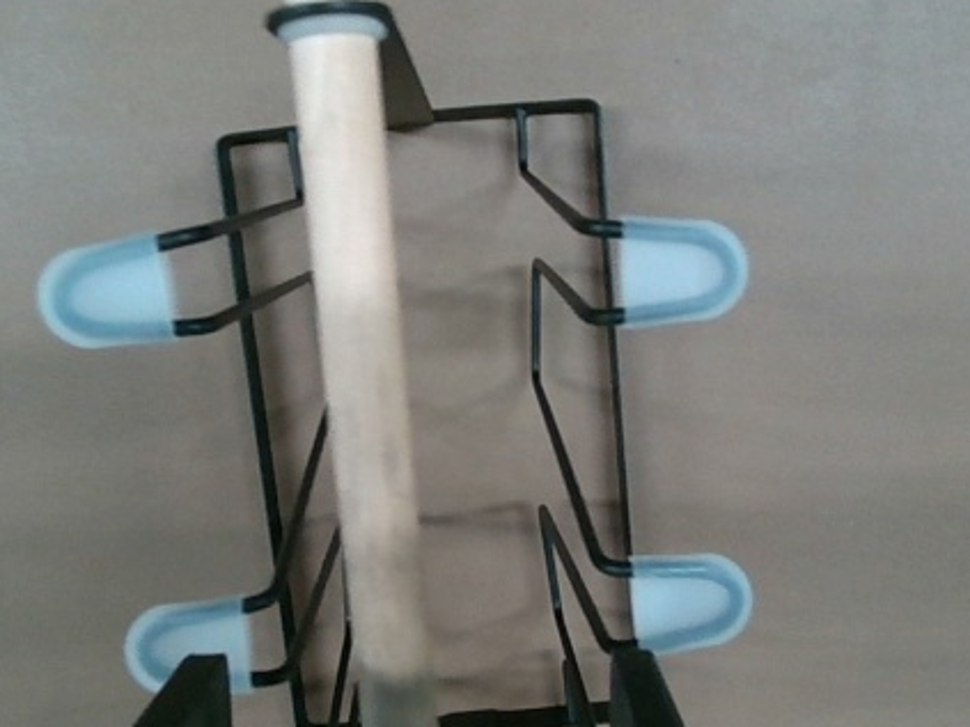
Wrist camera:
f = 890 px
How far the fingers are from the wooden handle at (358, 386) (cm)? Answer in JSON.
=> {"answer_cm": 6.2}
